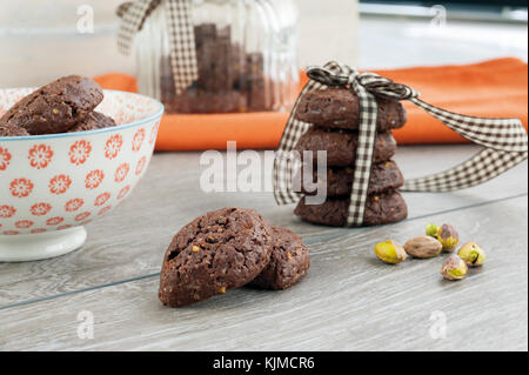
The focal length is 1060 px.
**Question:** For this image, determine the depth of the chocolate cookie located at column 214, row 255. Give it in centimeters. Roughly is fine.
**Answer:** 45 cm

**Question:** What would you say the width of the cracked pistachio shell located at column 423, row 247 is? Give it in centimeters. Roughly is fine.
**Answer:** 1 cm

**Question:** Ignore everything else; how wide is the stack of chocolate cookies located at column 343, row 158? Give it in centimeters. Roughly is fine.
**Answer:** 5 cm

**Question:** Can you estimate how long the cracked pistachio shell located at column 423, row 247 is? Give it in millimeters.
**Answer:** 18 mm

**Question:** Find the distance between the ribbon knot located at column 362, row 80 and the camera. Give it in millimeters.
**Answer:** 535 mm

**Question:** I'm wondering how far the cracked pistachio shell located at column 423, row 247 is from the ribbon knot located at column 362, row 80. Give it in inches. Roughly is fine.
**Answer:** 4 in

